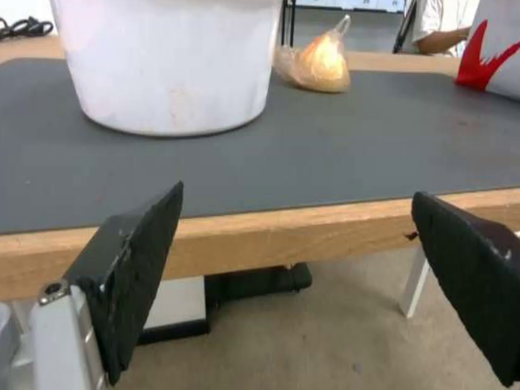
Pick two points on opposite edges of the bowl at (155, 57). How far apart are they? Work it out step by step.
Real size ~ 18.3 cm
Opposite edges: (65, 57), (273, 57)
Apparent size = 273 - 65 = 208 px
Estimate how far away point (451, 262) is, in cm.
10.4
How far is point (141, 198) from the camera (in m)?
0.20
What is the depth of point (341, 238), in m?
0.21
